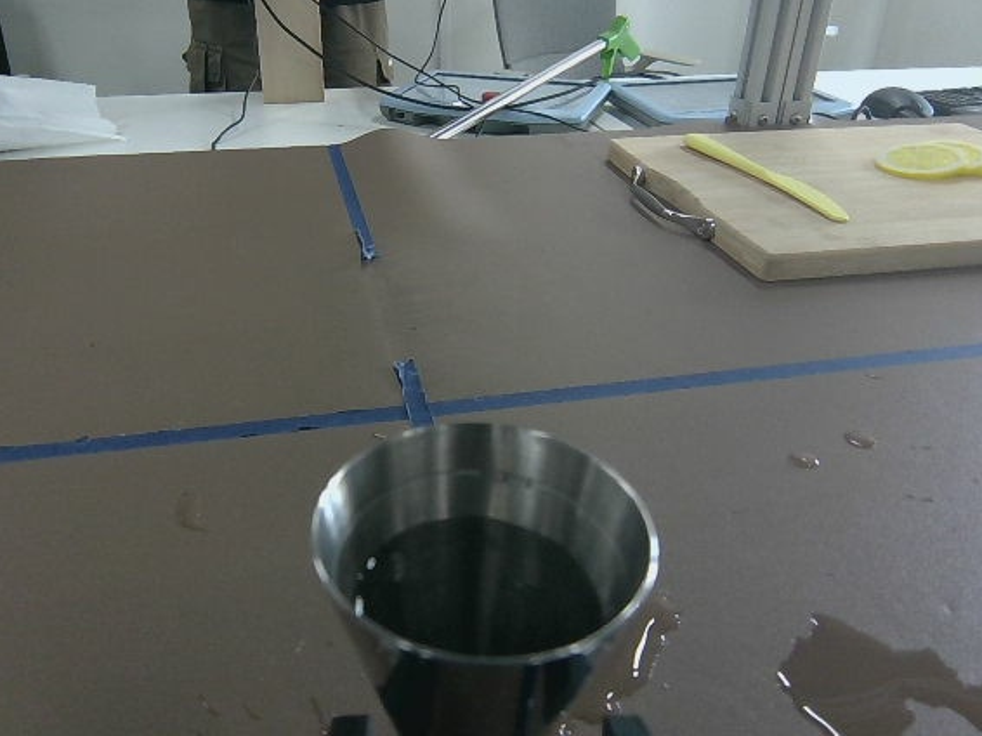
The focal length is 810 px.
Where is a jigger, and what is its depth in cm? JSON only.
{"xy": [486, 554], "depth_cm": 14.1}
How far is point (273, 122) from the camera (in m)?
1.14
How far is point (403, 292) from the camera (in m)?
0.44
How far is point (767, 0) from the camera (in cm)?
67.5
